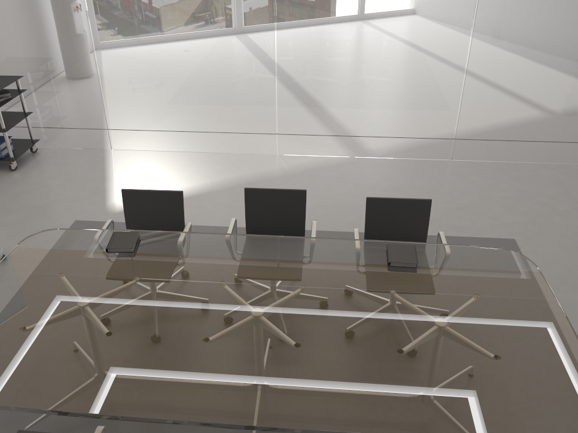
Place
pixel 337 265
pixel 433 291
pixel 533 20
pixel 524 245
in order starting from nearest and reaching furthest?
pixel 433 291 < pixel 337 265 < pixel 524 245 < pixel 533 20

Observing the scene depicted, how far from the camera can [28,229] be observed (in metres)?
4.73

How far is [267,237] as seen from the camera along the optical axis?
3306 millimetres

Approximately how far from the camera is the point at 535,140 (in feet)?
18.7

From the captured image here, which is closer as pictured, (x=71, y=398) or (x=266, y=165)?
(x=71, y=398)

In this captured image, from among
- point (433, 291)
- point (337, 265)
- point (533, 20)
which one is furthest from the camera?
point (533, 20)

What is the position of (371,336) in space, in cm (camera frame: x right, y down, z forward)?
(39, 57, 258)

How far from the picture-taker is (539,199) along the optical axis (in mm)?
5160

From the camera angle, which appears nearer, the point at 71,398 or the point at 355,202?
the point at 71,398

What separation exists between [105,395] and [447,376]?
4.78 feet

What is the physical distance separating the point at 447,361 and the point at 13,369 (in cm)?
192

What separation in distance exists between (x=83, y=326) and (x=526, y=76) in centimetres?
471

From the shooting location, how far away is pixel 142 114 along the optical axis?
5.90 meters

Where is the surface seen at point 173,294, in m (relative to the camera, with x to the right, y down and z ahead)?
(-0.60, 0.41, 2.84)

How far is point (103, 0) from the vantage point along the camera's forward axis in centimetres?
531

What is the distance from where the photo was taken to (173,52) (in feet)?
18.1

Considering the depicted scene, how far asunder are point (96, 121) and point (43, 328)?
3833 mm

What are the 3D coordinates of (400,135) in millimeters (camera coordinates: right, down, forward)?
(1176, -861, 5793)

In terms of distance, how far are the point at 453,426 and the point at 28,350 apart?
1.89m

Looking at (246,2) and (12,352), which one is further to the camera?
(246,2)

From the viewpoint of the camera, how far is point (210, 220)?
485 cm

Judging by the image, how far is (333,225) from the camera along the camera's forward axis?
4.78 metres

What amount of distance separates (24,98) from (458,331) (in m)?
5.27
